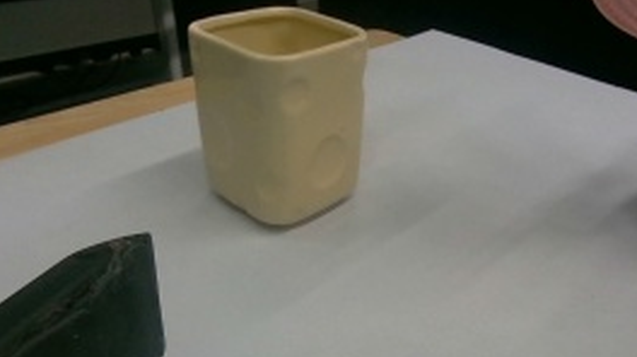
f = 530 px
Based on the photo, the length of the cup is estimated at 5 inches.
A grasp on the cup requires a jaw opening of about 4 inches.
From the lens, the cup is about 10 inches away.
